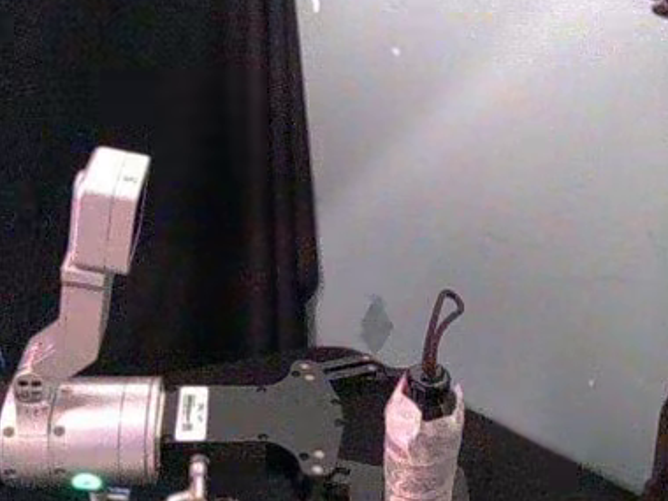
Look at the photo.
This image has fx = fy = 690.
Looking at point [596, 347] and point [252, 463], the one further back is point [596, 347].
In this photo, of point [405, 413] and point [259, 171], the more distant one is point [259, 171].
When point [252, 194] and point [538, 30] are compared by distance to the camera, the closer is point [538, 30].
The vector from point [259, 171] to point [596, 347] has a length of 54.3 cm.
The distance between the lens and point [324, 345] is 100.7 cm.
